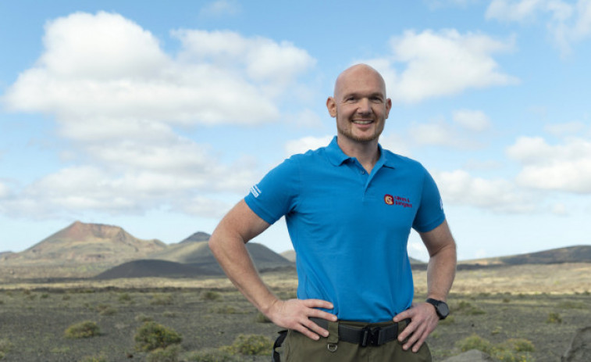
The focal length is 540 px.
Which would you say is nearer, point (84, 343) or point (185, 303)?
point (84, 343)

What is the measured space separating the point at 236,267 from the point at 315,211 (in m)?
0.52

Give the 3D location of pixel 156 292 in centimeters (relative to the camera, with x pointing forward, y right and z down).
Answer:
(4209, -1082, 863)

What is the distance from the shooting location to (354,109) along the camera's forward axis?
3.01 metres

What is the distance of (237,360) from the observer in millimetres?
12562

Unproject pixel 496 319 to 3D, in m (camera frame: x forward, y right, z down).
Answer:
(21.02, 7.83, 5.37)

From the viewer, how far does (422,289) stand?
45.6 metres

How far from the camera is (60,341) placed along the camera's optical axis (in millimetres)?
15938

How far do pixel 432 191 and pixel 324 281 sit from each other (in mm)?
1009

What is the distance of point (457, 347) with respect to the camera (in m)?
14.3

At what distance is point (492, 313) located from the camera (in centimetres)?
2325

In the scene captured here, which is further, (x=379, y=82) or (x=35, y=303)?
(x=35, y=303)

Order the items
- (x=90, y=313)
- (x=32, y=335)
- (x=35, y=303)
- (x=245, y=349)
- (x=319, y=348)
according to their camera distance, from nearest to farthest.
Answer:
(x=319, y=348) → (x=245, y=349) → (x=32, y=335) → (x=90, y=313) → (x=35, y=303)

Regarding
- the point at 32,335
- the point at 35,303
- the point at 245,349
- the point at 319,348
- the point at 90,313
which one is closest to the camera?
the point at 319,348

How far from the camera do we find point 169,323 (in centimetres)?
2028

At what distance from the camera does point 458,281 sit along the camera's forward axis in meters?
56.9

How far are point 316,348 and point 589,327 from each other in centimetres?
682

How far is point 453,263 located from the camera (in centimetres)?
348

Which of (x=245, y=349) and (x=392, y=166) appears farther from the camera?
(x=245, y=349)

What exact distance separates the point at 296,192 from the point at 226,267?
0.57 m

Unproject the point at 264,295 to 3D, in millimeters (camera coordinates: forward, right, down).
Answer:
(2916, -168, 615)

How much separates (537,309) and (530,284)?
96.6 ft

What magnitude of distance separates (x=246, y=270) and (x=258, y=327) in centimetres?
1685
